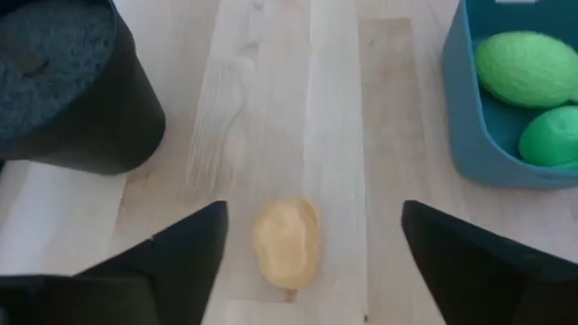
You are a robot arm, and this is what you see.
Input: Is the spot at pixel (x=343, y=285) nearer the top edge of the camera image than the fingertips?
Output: No.
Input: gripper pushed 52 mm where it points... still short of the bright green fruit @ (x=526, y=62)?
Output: yes
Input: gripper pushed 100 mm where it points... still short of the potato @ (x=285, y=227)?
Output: no
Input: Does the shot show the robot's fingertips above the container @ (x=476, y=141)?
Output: No.
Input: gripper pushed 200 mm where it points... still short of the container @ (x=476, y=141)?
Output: no
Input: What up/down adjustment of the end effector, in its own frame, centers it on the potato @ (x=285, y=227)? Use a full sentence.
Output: In the gripper frame, the vertical correction needed to align with the potato @ (x=285, y=227) is 40 mm down.
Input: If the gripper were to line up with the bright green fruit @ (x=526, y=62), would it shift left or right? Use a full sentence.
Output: With the gripper as reference, the bright green fruit @ (x=526, y=62) sits to the right.
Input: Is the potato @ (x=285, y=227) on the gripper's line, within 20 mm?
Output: no
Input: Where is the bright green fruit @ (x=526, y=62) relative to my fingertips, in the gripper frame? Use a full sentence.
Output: Measured from the fingertips in the tool frame, the bright green fruit @ (x=526, y=62) lies 148 mm to the right, 54 mm up and 110 mm forward.
